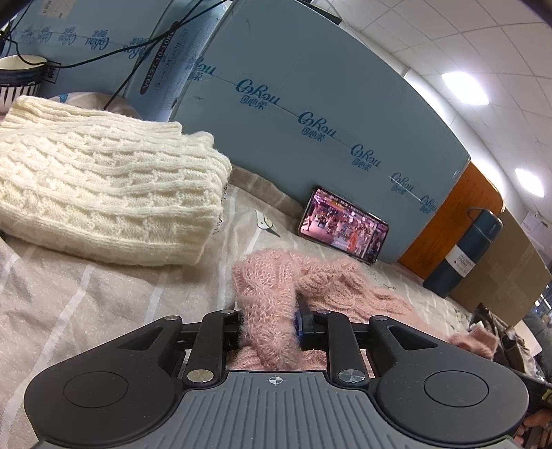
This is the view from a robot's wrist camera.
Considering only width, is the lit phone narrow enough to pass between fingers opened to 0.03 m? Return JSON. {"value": false}
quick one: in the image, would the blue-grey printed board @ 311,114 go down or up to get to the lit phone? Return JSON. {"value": "down"}
